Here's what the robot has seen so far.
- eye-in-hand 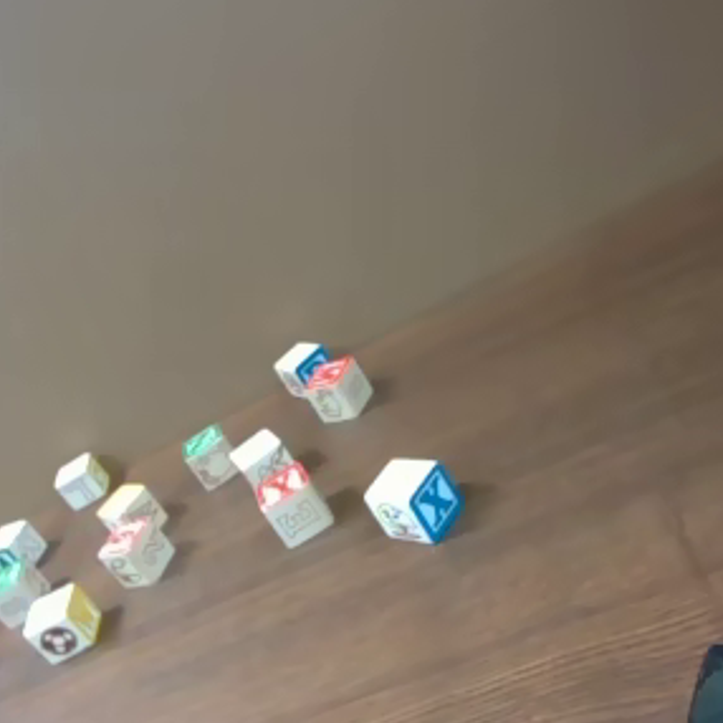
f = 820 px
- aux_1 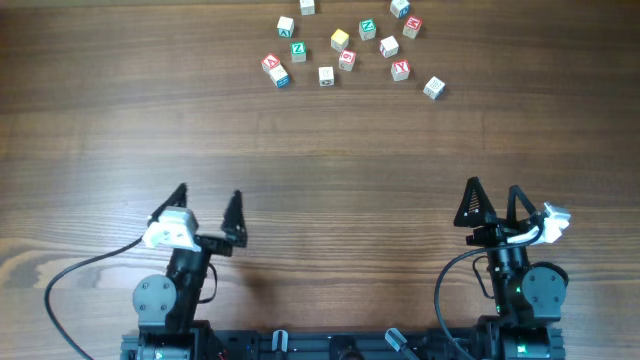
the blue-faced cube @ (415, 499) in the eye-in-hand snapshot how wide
4.4 cm
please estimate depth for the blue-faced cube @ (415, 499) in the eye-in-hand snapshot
39.0 cm
